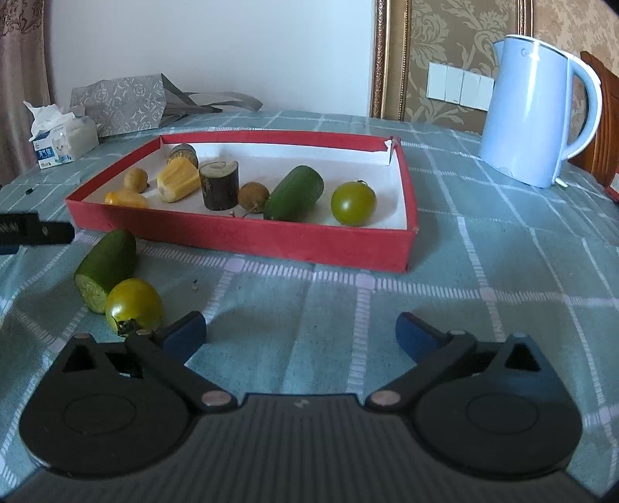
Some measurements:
**Question:** If you stretched a string from the spot at pixel <242, 122> straight to the spot at pixel <242, 341>, how long would it be?
**Answer:** 0.463 m

**Question:** Is the spot at pixel <506, 343> nearer the camera than the spot at pixel <242, 122>, or is it the reverse?
**Answer:** the spot at pixel <506, 343>

**Question:** How far does the camera sit from the spot at pixel <494, 129>?
**Answer:** 0.357 m

